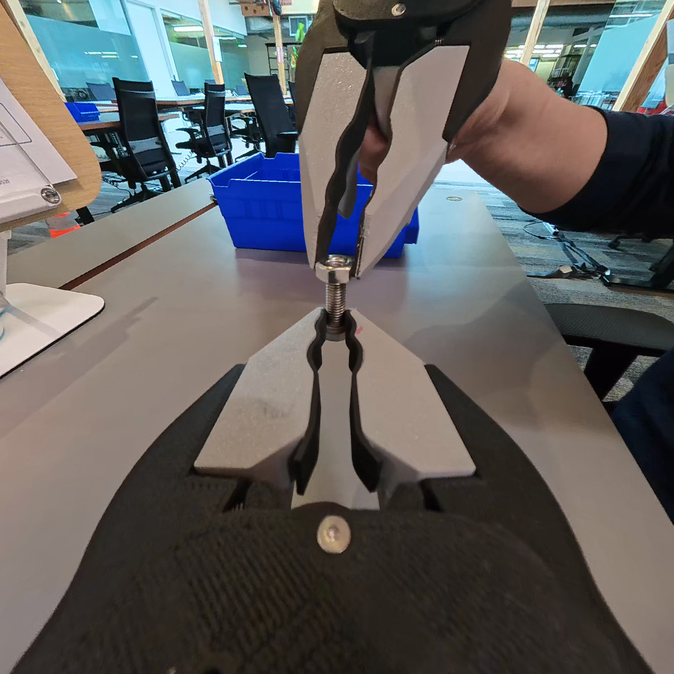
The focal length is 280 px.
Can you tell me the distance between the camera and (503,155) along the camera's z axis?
8.64 inches

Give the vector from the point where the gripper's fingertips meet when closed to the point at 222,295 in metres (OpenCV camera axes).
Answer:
(-0.143, -0.037, 0.199)

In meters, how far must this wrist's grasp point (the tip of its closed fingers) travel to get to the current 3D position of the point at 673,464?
0.33

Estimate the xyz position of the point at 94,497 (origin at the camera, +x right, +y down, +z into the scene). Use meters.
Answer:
(-0.152, 0.101, 0.178)

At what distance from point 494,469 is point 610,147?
30.9 centimetres

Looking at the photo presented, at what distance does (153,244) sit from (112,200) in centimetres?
362.9

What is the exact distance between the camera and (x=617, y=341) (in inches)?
15.26

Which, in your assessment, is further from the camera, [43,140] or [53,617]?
[43,140]

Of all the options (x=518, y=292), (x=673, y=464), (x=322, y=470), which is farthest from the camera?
(x=518, y=292)

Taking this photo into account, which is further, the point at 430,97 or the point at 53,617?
the point at 430,97

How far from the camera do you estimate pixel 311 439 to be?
7.3 centimetres

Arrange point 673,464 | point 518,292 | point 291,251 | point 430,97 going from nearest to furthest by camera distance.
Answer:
point 430,97 < point 673,464 < point 518,292 < point 291,251

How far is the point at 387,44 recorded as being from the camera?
5.21 inches

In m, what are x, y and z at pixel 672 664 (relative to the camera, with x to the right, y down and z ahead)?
(0.150, 0.147, 0.127)

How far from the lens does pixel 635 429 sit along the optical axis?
287 mm

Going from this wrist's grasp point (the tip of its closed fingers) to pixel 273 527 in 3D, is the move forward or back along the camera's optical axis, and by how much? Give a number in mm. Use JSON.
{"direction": "back", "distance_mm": 102}

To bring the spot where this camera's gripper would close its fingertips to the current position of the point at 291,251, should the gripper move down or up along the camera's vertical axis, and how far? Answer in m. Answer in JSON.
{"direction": "up", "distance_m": 0.120}

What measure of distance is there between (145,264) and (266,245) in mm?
177

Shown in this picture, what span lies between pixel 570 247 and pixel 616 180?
101.37 inches

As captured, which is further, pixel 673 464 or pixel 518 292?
pixel 518 292

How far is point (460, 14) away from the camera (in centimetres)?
11.7

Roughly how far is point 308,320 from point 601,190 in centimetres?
29.8

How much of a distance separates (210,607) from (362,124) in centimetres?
17.3

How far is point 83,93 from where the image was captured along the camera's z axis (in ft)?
14.44

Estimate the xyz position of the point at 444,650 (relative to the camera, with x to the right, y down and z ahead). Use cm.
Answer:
(1.5, 4.2, 3.8)

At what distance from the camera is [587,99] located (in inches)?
173.30

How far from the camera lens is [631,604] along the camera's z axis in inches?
5.56
